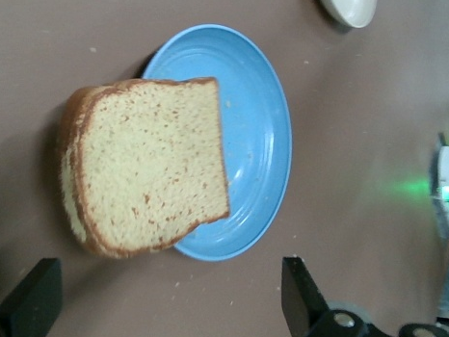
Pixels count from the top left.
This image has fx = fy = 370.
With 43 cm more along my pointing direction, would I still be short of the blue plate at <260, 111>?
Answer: no
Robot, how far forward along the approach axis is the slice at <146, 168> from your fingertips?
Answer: 6.4 cm
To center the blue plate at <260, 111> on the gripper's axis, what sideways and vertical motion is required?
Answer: 7.5 cm to the right, 5.6 cm up
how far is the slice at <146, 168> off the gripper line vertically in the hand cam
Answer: 3.0 cm up
